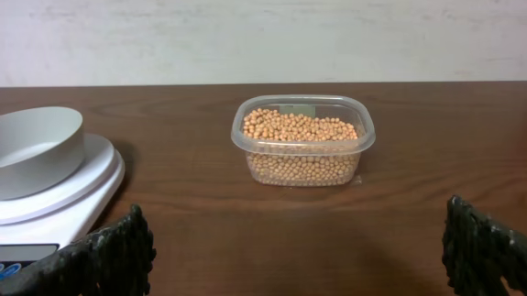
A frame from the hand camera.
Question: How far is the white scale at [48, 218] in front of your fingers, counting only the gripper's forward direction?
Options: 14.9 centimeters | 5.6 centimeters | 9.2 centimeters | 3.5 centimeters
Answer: 14.9 centimeters

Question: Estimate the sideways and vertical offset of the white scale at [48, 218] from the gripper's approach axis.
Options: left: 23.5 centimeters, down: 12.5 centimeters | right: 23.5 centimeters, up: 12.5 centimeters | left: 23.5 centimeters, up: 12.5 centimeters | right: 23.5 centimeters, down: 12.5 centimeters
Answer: left: 23.5 centimeters, down: 12.5 centimeters

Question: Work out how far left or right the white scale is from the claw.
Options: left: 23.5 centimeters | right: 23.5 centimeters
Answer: left: 23.5 centimeters

